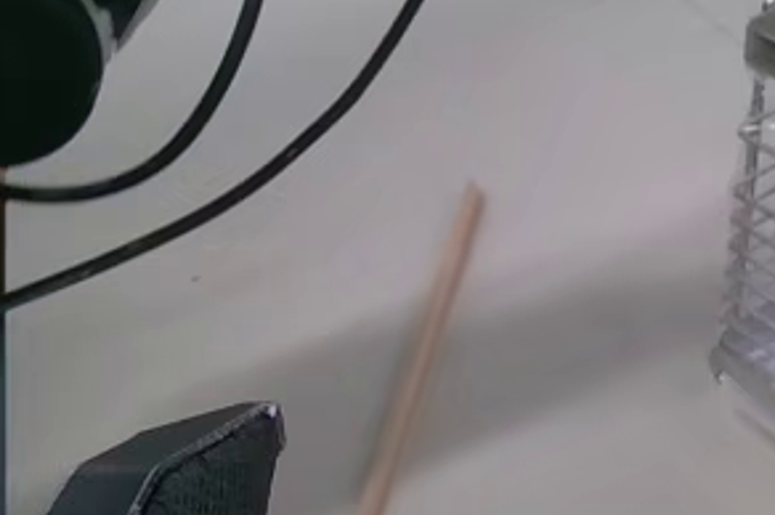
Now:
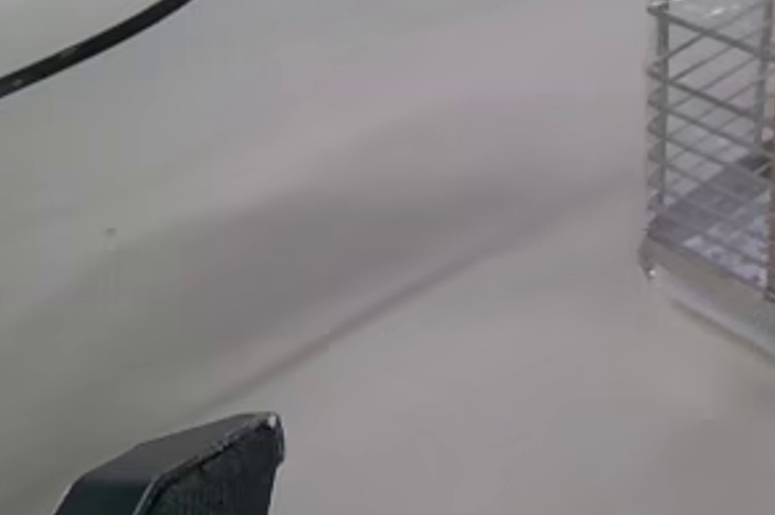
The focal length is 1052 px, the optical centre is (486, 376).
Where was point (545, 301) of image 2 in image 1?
[610, 397]
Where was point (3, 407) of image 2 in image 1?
[75, 449]
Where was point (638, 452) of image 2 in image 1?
out of view
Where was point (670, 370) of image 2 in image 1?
[727, 484]
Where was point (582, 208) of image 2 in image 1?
[657, 302]
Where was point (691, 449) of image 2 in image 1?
out of view
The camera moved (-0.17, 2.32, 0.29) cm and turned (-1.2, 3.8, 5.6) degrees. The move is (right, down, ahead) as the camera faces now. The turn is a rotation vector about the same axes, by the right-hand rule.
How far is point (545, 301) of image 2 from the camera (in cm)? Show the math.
Match in image 1: (610, 397)
Lens distortion: small
Without the rotation = (610, 397) rotated by (1.2, -3.8, -5.6) degrees = (540, 366)
Shift in y = 366 - 301 = 65 px
Pixels from centre = 366 - 376 = -10 px
Depth = (focal length · move down - pixels from centre · move ahead) / shift = (1052 · 2.32 - (-10) · 0.29) / 65 = (2440.64 - (-2.9)) / 65 = 2443.54 / 65 = 37.6 cm
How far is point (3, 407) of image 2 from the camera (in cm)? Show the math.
Match in image 1: (75, 449)
Lens distortion: small
Without the rotation = (75, 449) rotated by (1.2, -3.8, -5.6) degrees = (2, 473)
Shift in y = 473 - 407 = 66 px
Pixels from centre = 473 - 376 = 97 px
Depth = (focal length · move down - pixels from centre · move ahead) / shift = (1052 · 2.32 - 97 · 0.29) / 66 = (2440.64 - 28.13) / 66 = 2412.51 / 66 = 36.6 cm
